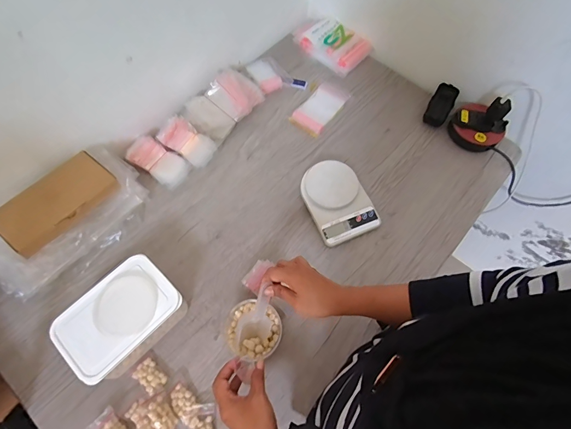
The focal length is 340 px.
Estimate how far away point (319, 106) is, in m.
0.84
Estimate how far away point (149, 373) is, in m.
0.60
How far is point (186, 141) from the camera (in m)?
0.76
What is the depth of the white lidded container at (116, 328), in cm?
60.3
